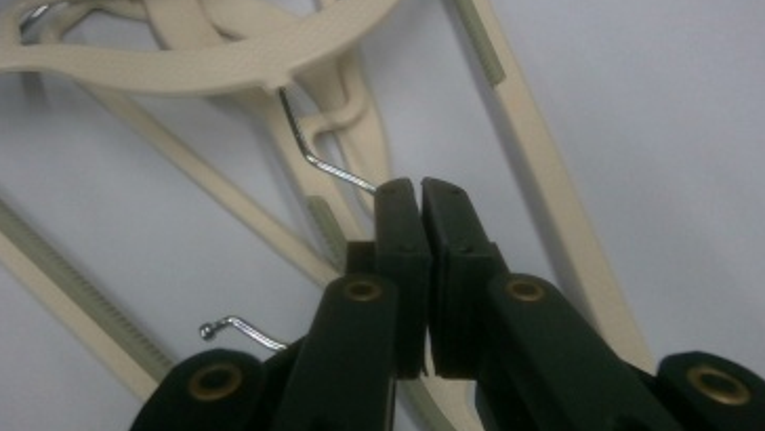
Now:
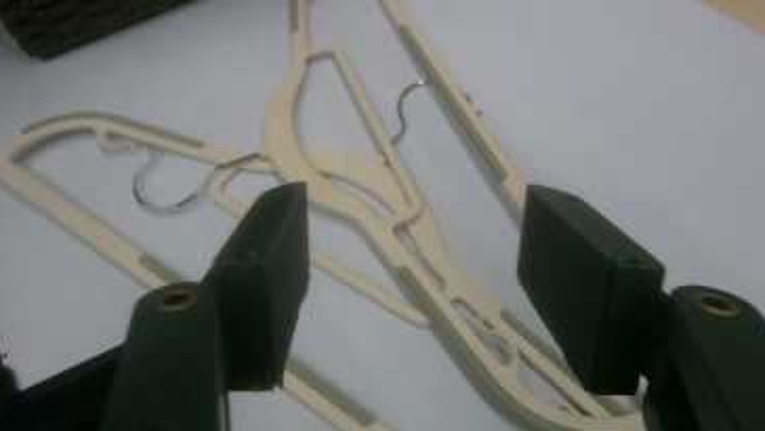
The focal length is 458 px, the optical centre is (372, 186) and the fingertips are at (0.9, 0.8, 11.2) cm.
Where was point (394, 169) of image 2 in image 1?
[334, 38]
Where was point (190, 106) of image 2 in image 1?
out of view
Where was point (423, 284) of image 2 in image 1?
[341, 225]
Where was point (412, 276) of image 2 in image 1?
[328, 211]
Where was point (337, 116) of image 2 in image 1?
out of view
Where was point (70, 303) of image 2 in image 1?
out of view
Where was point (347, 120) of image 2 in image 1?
out of view
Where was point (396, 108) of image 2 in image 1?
out of view
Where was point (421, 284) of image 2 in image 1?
[338, 224]
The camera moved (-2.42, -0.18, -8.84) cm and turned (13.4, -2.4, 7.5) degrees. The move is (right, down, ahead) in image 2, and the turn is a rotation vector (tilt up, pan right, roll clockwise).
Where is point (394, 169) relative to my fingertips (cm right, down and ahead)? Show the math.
Same point in image 1: (334, 38)
Lens distortion: small
With the camera's turn undone = (334, 38) rotated by (-13.4, 2.4, -7.5) degrees = (343, 155)
Disparity in x = 343 - 394 = -51 px
Pixels from centre = 343 - 372 = -29 px
Depth = (focal length · move right - pixels from centre · move ahead) / disparity = (458 · (-2.42) - (-29) · (-8.84)) / (-51) = (-1108.36 - 256.36) / (-51) = -1364.72 / (-51) = 26.8 cm
Right of the camera = (x - centre x) · depth / focal length = (394 - 372) · 26.8 / 458 = 1.3 cm
Down from the camera = (y - centre y) · depth / focal length = (169 - 186) · 26.8 / 458 = -1.0 cm
From the fingertips = (right, down, depth) - fingertips = (1.3, -1.0, 26.8) - (0.9, 0.8, 11.2) = (0.4, -1.8, 15.6) cm
Between the fingers? no
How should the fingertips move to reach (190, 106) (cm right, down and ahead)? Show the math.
Same point in image 1: out of view, so can't triangulate
Depth ≈ 30.6 cm
Right of the camera = (x - centre x) · depth / focal length = (190 - 372) · 30.6 / 458 = -12.2 cm
Down from the camera = (y - centre y) · depth / focal length = (106 - 186) · 30.6 / 458 = -5.3 cm
From the fingertips = (right, down, depth) - fingertips = (-12.2, -5.3, 30.6) - (0.9, 0.8, 11.2) = (-13.1, -6.1, 19.4) cm
Between the fingers? no
